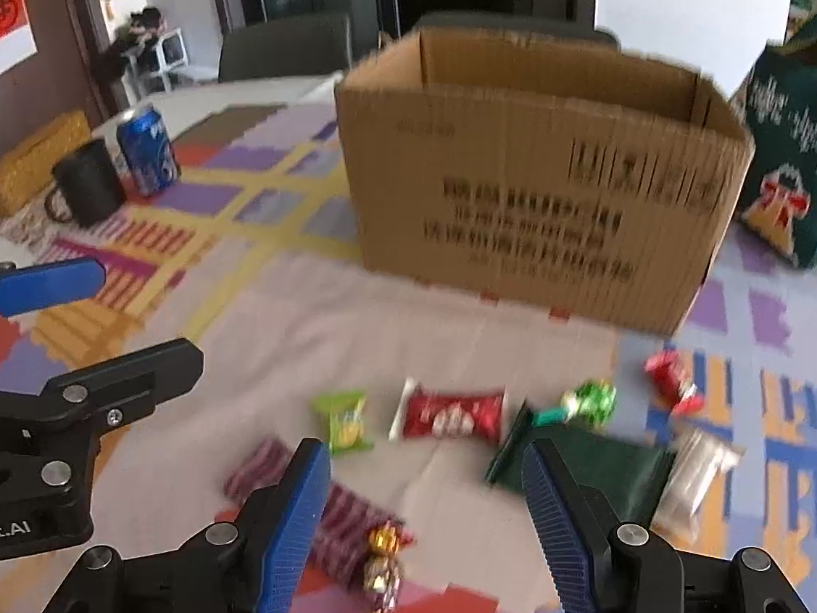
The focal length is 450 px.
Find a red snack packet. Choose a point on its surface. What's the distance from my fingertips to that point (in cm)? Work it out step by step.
Where the fingertips would meet: pixel (430, 450), depth ≈ 12.9 cm
Red snack packet: pixel (425, 411), depth ≈ 23.6 cm
Ahead = object depth - fingertip depth = 23.6 - 12.9 = 10.7 cm
Right of the fingertips ≈ -0.2 cm
Down from the fingertips ≈ 0.9 cm
Straight-line distance = sqrt(ahead^2 + right^2 + down^2) = sqrt(10.7^2 + (-0.2)^2 + 0.9^2) = 10.7 cm
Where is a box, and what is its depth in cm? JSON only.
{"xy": [570, 175], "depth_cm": 21.5}
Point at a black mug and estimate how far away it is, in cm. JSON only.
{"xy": [87, 179], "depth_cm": 41.4}
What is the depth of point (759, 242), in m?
0.343
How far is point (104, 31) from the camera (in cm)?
139.8
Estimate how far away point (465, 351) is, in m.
0.283
